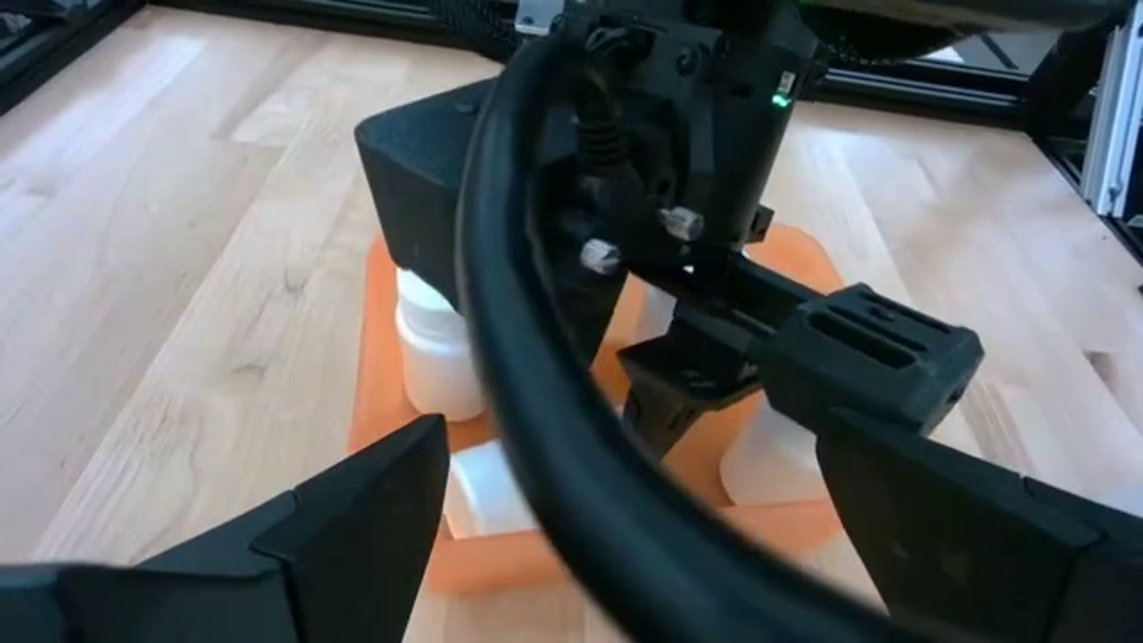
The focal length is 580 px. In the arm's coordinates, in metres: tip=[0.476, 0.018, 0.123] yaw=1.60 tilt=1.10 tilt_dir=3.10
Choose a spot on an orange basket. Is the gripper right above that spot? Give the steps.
Orange basket: pixel (486, 563)
Going straight down, the gripper lands at: (555, 624)
Error right in the picture ≈ -0.026 m
Error up in the picture ≈ 0.014 m
Picture right, in the arm's axes = (cos(yaw), sin(yaw)) = (cos(1.60), sin(1.60)) = (-0.029, 1.000)
Picture up, in the arm's axes = (-sin(yaw), cos(yaw)) = (-1.000, -0.029)
Move = error right × picture right + error up × picture up = -0.026 × (-0.029, 1.000) + 0.014 × (-1.000, -0.029) = (-0.013, -0.026) m
New position = tip + move = (0.476, 0.018) + (-0.013, -0.026) = (0.463, -0.008) m
Distance to move = √((-0.013)² + (-0.026)²) = 0.029 m
Lined up (within 0.02 m)? 0.029 ≥ 0.02, so no
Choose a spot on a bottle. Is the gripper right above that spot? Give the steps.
Bottle: pixel (442, 384)
Going straight down, the gripper lands at: (555, 624)
Error right in the picture ≈ -0.050 m
Error up in the picture ≈ 0.076 m
Picture right, in the arm's axes = (cos(yaw), sin(yaw)) = (cos(1.60), sin(1.60)) = (-0.029, 1.000)
Picture up, in the arm's axes = (-sin(yaw), cos(yaw)) = (-1.000, -0.029)
Move = error right × picture right + error up × picture up = -0.050 × (-0.029, 1.000) + 0.076 × (-1.000, -0.029) = (-0.075, -0.052) m
New position = tip + move = (0.476, 0.018) + (-0.075, -0.052) = (0.401, -0.034) m
Distance to move = √((-0.075)² + (-0.052)²) = 0.091 m
Lined up (within 0.02 m)? 0.091 ≥ 0.02, so no
